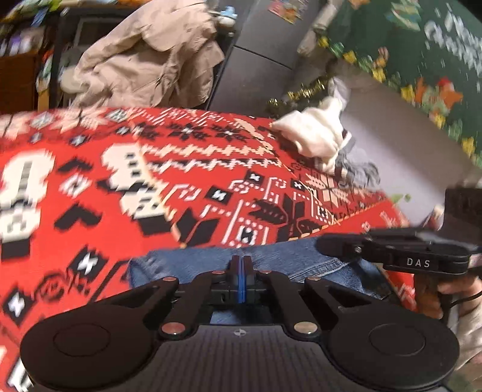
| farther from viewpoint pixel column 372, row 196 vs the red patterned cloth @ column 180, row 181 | Pixel column 372, row 196 |
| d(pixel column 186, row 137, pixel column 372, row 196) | 42 cm |
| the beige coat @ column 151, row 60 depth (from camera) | 55 cm |
